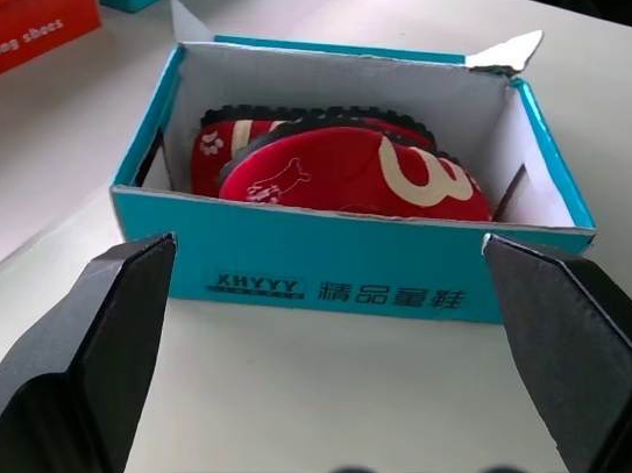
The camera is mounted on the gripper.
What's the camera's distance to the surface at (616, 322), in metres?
0.067 metres.
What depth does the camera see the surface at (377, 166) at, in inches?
8.8 inches.
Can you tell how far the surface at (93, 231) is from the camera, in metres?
0.264 metres.
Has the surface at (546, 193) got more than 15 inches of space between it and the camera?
No.
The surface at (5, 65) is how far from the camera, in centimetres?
35.0 centimetres.
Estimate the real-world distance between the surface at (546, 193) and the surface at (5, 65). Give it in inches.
15.7 inches.
